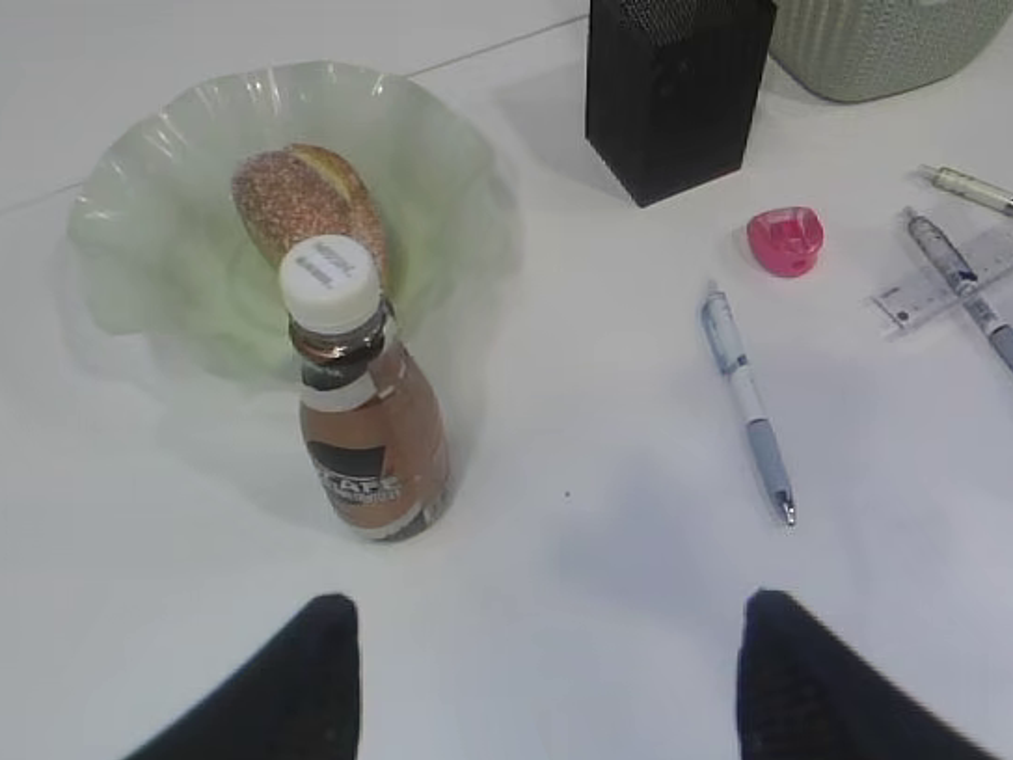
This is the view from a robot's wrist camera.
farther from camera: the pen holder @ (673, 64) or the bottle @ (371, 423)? The pen holder, by depth.
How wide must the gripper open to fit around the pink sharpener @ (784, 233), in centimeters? It's about 3.9 centimeters across.
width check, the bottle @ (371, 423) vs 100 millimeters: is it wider No.
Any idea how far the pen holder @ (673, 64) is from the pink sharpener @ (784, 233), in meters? My estimate is 0.112 meters.
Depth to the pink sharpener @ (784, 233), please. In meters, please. I'd estimate 0.508 meters.
